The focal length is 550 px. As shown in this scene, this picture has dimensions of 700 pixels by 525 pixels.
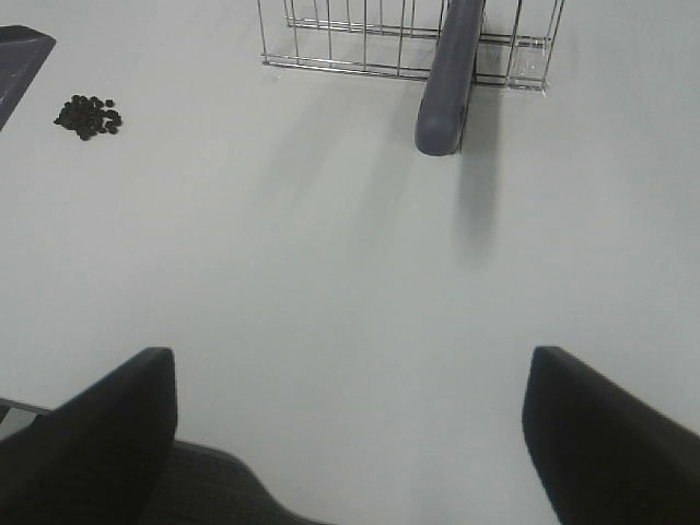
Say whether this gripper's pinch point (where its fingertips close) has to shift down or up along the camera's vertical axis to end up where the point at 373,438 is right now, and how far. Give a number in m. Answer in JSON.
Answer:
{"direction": "down", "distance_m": 0.088}

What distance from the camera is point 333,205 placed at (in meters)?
0.460

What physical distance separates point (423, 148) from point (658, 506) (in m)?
0.268

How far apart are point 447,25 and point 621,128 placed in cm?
21.1

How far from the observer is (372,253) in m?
0.427

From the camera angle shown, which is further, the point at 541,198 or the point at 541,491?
the point at 541,198

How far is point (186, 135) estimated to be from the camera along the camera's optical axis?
522 mm

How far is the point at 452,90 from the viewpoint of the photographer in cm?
33.8

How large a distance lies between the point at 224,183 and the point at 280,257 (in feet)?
0.328

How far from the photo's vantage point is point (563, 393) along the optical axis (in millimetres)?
103

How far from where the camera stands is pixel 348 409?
350mm

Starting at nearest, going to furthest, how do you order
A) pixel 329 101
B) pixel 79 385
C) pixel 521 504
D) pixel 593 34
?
pixel 521 504
pixel 79 385
pixel 329 101
pixel 593 34

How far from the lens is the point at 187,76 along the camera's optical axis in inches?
22.84

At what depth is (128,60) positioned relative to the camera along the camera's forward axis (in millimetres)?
599

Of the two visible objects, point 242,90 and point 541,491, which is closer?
point 541,491

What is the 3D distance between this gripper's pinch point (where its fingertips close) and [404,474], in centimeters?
23.1

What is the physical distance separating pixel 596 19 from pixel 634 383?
1.476 ft

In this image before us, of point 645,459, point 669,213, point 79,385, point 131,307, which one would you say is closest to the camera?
point 645,459

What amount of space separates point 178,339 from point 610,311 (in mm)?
304

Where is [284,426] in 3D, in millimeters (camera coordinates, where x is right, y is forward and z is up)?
(-41, 344, -114)

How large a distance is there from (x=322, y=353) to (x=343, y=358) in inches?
0.60

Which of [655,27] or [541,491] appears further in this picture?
[655,27]

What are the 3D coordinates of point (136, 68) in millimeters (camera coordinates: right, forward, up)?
(-229, 591, 188)

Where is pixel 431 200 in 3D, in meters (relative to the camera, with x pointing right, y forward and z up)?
(0.068, 0.460, 0.036)

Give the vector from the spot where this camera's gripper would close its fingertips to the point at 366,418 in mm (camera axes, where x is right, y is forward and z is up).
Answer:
(10, 225, -79)

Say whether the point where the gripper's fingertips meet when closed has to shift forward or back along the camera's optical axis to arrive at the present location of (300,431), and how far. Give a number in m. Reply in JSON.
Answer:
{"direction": "forward", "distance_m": 0.221}

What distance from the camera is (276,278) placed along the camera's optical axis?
1.359 ft
